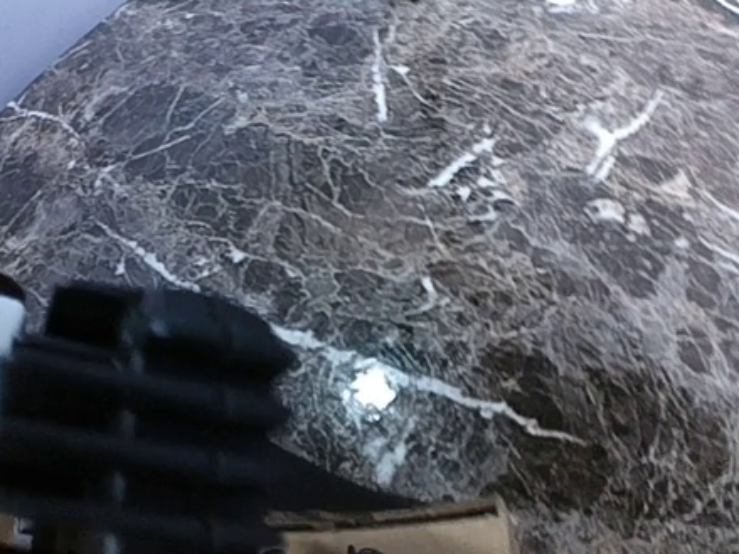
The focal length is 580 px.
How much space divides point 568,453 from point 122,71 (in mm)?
409

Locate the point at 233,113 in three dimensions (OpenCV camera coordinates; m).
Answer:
(-0.080, -0.098, 0.329)

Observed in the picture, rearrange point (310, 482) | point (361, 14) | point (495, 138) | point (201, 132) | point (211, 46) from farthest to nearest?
point (211, 46) > point (361, 14) > point (201, 132) > point (495, 138) > point (310, 482)

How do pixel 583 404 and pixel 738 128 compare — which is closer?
pixel 583 404

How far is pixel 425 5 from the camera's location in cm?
33.8

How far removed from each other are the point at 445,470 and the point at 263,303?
0.108 metres

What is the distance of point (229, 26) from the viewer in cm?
39.1

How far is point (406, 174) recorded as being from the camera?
26.7cm

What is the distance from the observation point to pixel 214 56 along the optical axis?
373 mm

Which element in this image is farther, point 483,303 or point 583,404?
point 483,303

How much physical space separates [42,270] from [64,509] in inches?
12.58

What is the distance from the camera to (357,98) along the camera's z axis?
0.306 m

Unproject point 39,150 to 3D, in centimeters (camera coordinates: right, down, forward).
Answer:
(-24.9, -9.8, 38.2)

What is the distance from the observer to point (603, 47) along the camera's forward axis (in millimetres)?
280

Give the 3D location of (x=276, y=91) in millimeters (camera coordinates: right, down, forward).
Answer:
(-54, -111, 329)

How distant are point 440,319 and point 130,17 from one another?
1.392ft

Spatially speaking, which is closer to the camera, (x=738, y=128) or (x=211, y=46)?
(x=738, y=128)

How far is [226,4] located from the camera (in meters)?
0.414

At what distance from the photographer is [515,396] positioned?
199 millimetres

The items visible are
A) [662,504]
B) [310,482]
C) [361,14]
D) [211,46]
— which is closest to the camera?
[310,482]

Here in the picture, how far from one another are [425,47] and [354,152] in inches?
3.38

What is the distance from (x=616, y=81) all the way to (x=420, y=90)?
10.4 cm

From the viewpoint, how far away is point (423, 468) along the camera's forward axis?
0.638 feet
